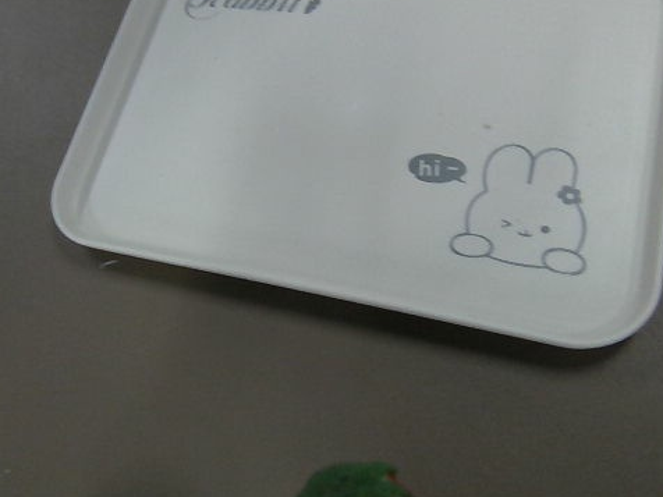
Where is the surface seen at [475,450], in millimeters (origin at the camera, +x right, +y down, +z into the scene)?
(61, 86, 276)

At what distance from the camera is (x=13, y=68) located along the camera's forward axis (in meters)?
0.410

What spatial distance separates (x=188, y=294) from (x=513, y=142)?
0.591 ft

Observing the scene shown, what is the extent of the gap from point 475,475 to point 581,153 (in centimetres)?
15.8

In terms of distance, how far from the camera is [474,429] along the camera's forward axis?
0.279 metres

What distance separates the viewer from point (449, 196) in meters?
0.319

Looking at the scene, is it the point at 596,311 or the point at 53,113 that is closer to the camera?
the point at 596,311

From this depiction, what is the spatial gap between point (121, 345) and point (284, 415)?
9.4 cm

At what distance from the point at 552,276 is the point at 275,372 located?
5.31 inches

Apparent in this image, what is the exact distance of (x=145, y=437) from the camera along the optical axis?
0.304 metres

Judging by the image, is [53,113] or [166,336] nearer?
[166,336]

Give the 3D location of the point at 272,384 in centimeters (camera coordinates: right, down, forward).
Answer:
(-2.8, 6.4, 30.2)

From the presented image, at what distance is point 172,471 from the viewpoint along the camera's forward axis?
11.64 inches

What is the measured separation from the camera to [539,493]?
26.6cm

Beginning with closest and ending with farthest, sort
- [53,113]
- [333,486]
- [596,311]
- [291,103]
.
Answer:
[333,486] → [596,311] → [291,103] → [53,113]

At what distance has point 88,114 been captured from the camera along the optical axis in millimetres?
369

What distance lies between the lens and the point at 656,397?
27.1 centimetres

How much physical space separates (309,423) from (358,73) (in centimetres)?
19.0

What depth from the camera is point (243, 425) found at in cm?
29.8

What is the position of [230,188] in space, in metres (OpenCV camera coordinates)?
(-0.054, -0.032, 0.345)

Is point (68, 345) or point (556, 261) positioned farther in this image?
point (68, 345)

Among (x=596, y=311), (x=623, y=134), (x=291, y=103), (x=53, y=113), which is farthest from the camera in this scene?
(x=53, y=113)

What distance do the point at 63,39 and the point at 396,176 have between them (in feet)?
0.796
